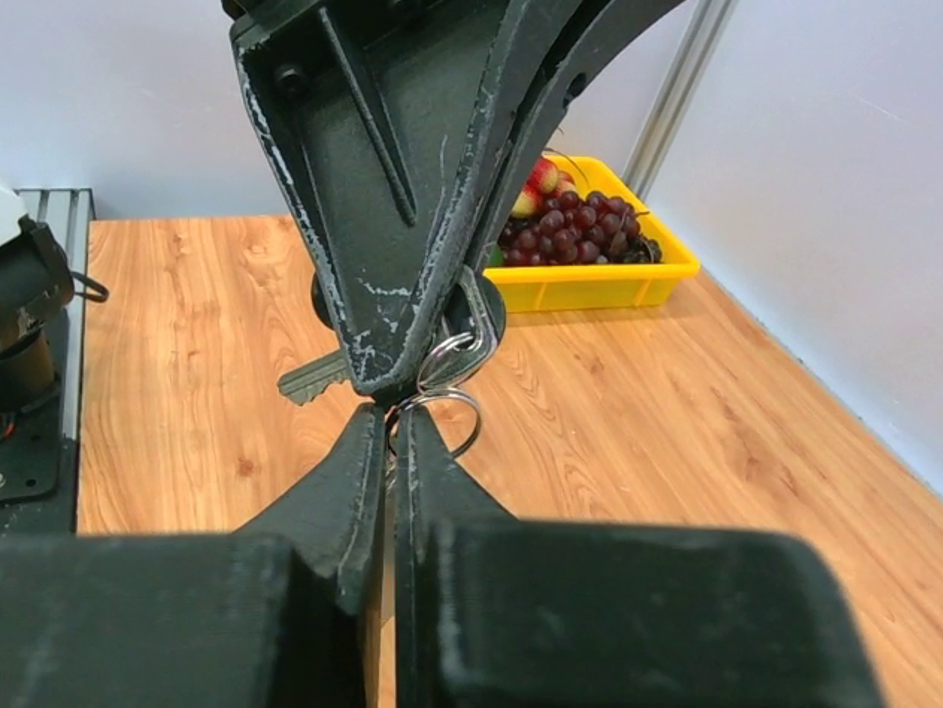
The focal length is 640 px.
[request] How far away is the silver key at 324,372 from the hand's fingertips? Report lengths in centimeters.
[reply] 1.6 cm
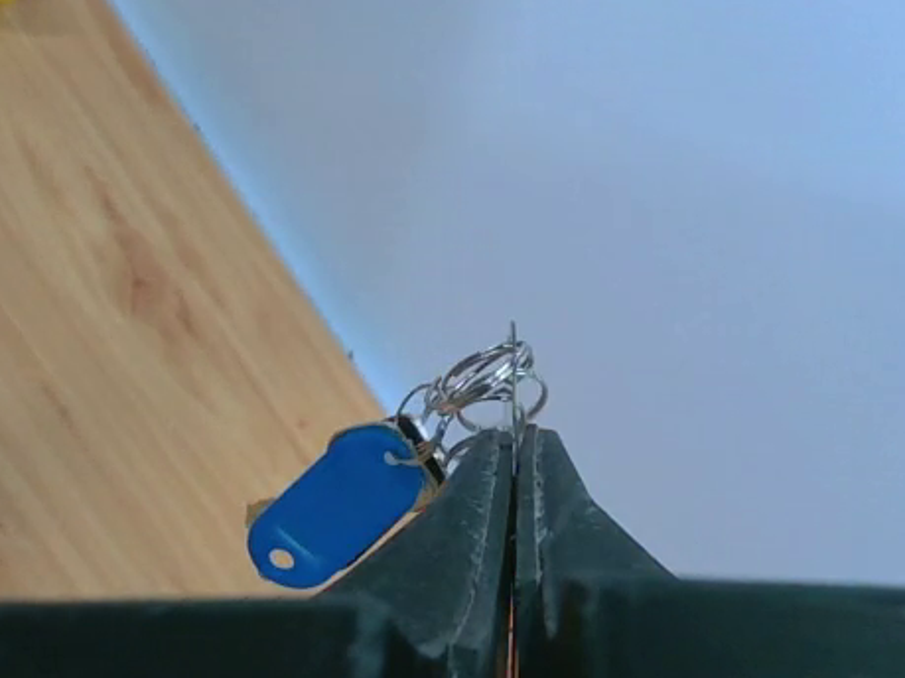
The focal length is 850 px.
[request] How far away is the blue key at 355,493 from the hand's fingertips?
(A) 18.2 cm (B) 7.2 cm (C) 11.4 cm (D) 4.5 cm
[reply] D
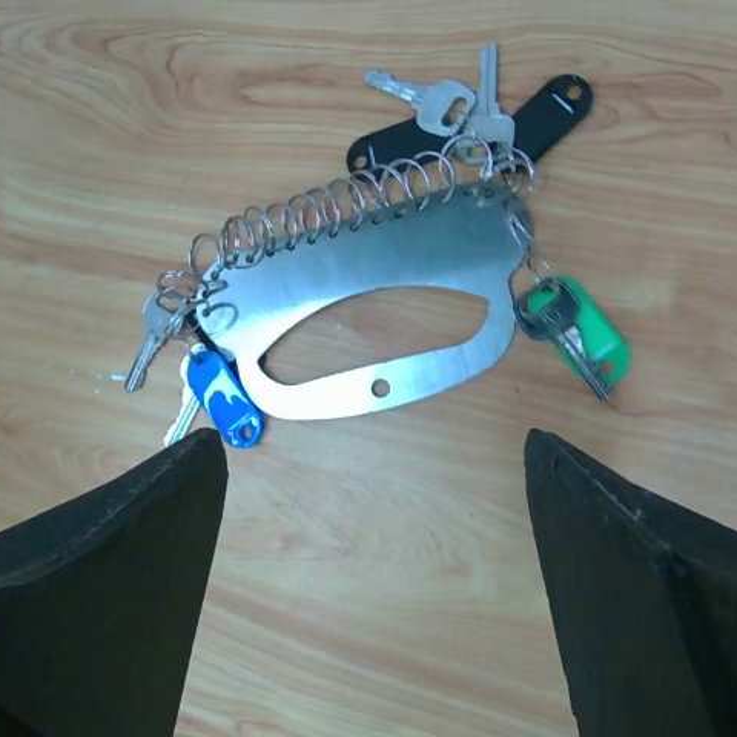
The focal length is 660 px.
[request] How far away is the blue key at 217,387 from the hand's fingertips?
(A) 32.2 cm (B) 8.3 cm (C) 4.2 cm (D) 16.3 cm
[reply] D
